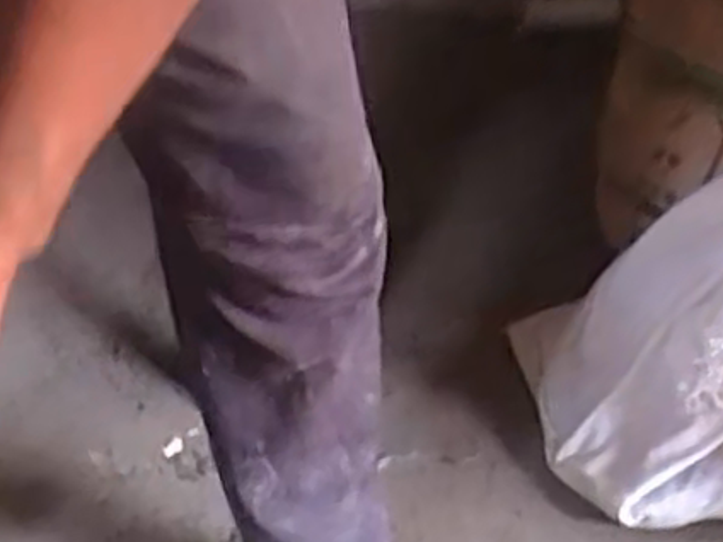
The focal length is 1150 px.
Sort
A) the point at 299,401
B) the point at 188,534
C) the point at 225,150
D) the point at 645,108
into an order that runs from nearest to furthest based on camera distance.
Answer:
the point at 225,150
the point at 299,401
the point at 188,534
the point at 645,108

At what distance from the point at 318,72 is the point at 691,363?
53.0cm

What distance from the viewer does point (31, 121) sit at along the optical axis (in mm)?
497

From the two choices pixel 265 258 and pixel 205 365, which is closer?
pixel 265 258

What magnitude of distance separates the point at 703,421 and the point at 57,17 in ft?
2.451

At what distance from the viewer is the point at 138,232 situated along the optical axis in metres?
1.312

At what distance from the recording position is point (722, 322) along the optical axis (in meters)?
0.937

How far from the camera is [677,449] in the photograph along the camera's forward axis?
1.050 m

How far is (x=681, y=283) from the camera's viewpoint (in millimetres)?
1014

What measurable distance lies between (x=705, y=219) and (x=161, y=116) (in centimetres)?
53.6

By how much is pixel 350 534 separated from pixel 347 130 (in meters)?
0.354

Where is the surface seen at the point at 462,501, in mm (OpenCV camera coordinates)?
(97, 222, 1087)

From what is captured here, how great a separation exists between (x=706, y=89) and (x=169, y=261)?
0.637m

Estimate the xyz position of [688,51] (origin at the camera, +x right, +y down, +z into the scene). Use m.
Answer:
(0.332, -0.223, 1.163)

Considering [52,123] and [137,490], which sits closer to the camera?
[52,123]

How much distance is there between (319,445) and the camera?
31.76 inches

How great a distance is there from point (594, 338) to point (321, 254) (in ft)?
1.663

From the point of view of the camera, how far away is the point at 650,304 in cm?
105.3

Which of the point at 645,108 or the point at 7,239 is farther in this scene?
the point at 645,108

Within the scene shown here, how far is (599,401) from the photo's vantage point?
1.081m

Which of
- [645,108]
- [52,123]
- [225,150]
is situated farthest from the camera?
[645,108]

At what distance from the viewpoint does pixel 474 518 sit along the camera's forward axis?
3.515ft

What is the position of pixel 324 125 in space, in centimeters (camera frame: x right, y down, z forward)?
(-2.0, -7.9, 63.3)
